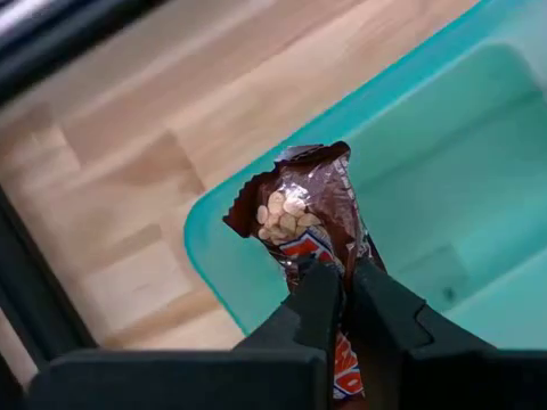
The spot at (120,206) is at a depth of 21 centimetres.
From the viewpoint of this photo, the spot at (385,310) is 7 centimetres away.
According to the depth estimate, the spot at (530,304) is 19 centimetres from the camera.
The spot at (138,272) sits 22 centimetres from the camera.
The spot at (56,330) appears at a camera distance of 21 centimetres.
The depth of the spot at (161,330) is 22 centimetres.
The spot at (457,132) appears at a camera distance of 18 centimetres.
